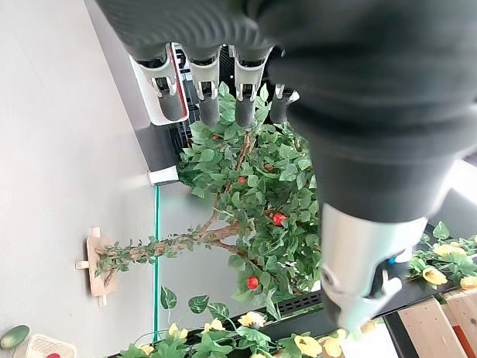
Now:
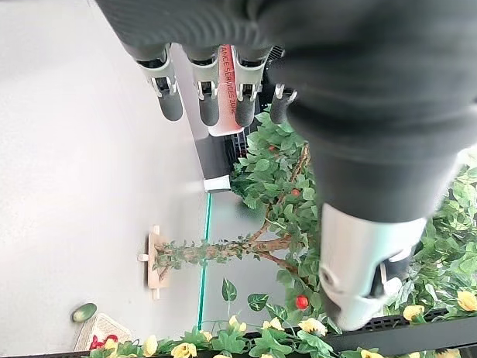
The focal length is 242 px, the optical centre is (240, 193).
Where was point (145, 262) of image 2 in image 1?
[86, 269]
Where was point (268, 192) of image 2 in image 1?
[215, 182]
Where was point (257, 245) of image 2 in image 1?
[208, 235]
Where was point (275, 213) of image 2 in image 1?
[223, 202]
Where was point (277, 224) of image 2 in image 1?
[225, 212]
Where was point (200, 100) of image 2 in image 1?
moved
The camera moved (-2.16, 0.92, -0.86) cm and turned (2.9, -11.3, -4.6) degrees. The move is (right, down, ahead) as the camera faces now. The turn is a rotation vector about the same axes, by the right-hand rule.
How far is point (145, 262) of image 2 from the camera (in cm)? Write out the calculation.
In image 1: (86, 269)
Lens distortion: small
Corrected for the turn = (86, 269) rotated by (-2.9, 11.3, 4.6) degrees = (139, 265)
Disparity in x = 139 - 145 = -6 px, too small to triangulate
Estimated depth ~ 106.8 cm
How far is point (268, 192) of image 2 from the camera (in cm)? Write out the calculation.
In image 1: (215, 182)
Lens distortion: small
Corrected for the turn = (215, 182) rotated by (-2.9, 11.3, 4.6) degrees = (263, 194)
Disparity in x = 263 - 268 = -5 px, too small to triangulate
Estimated depth ~ 113.9 cm
